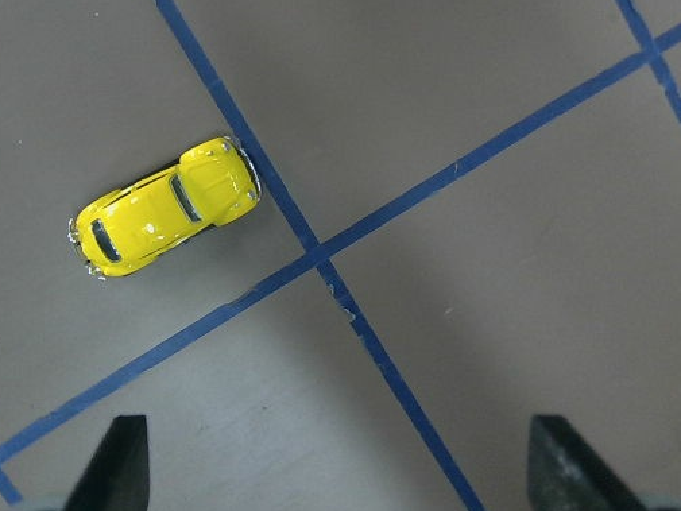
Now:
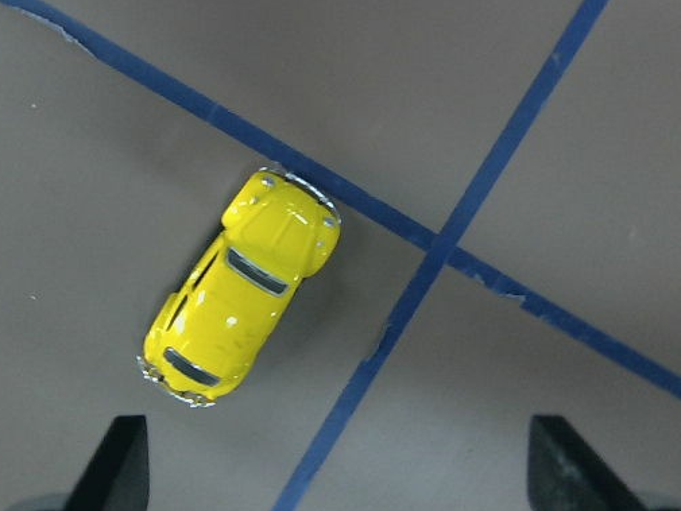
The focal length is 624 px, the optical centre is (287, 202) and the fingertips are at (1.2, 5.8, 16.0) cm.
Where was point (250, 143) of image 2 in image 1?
[227, 116]
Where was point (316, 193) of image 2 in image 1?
[253, 172]
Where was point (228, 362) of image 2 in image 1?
[134, 249]
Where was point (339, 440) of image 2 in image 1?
[177, 353]
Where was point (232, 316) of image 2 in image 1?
[152, 223]
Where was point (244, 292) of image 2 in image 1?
[170, 208]
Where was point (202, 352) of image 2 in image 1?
[120, 233]
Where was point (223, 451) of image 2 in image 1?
[93, 319]
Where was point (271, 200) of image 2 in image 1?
[221, 159]
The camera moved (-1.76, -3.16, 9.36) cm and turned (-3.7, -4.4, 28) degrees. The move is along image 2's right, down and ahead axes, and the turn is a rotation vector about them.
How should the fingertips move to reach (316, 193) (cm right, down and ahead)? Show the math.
Same point in image 1: (253, 172)
Lens distortion: small
With the camera's turn undone = (253, 172) rotated by (3.7, 4.4, -28) degrees = (279, 141)
Disparity in y = 141 − 193 = -52 px
Pixels from centre = 141 − 202 = -61 px
Depth = (focal length × move down − pixels from centre × move ahead) ÷ disparity = (624 × (-3.16) − (-61) × 9.36) ÷ (-52) = (-1971.84 − (-570.96)) ÷ (-52) = -1400.88 ÷ (-52) = 26.9 cm
Right of the camera = (x − centre x) × depth ÷ focal length = (316 − 287) × 26.9 ÷ 624 = 1.3 cm
Down from the camera = (y − centre y) × depth ÷ focal length = (193 − 202) × 26.9 ÷ 624 = -0.4 cm
From the fingertips = (right, down, depth) − fingertips = (1.3, -0.4, 26.9) − (1.2, 5.8, 16.0) = (0.1, -6.2, 10.9) cm
Between the fingers? no
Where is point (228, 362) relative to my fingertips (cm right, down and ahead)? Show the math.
Same point in image 1: (134, 249)
Lens distortion: small
With the camera's turn undone = (134, 249) rotated by (3.7, 4.4, -28) degrees = (212, 263)
Disparity in y = 263 − 362 = -99 px
Pixels from centre = 263 − 202 = 61 px
Depth = (focal length × move down − pixels from centre × move ahead) ÷ disparity = (624 × (-3.16) − 61 × 9.36) ÷ (-99) = (-1971.84 − 570.96) ÷ (-99) = -2542.8 ÷ (-99) = 25.7 cm
Right of the camera = (x − centre x) × depth ÷ focal length = (228 − 287) × 25.7 ÷ 624 = -2.4 cm
Down from the camera = (y − centre y) × depth ÷ focal length = (362 − 202) × 25.7 ÷ 624 = 6.6 cm
From the fingertips = (right, down, depth) − fingertips = (-2.4, 6.6, 25.7) − (1.2, 5.8, 16.0) = (-3.6, 0.8, 9.7) cm
Between the fingers? no
